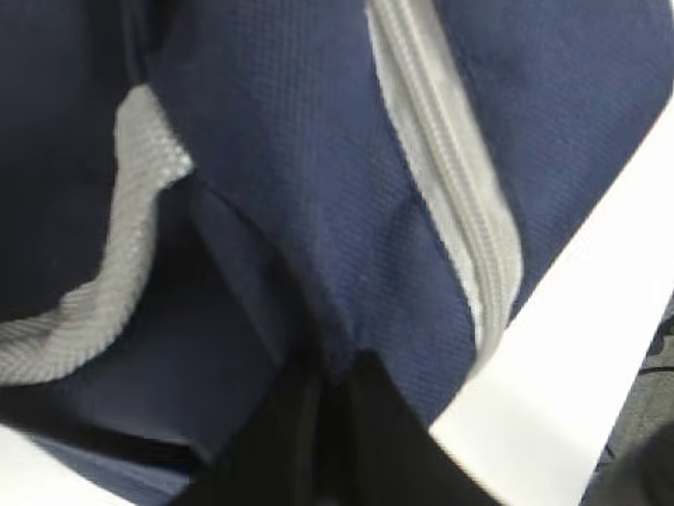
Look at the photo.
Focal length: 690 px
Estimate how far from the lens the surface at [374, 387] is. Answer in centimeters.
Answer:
The camera is 10.3 cm from the surface at [374, 387].
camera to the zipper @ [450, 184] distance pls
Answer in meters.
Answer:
The zipper @ [450, 184] sits about 0.149 m away.
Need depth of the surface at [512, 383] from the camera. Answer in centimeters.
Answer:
Estimated at 35.8 cm.
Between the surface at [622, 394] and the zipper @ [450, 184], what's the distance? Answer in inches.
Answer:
11.6 in
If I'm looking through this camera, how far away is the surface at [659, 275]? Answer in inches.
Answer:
It's roughly 16.8 in from the lens.
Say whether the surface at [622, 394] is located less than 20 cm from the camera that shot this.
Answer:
No
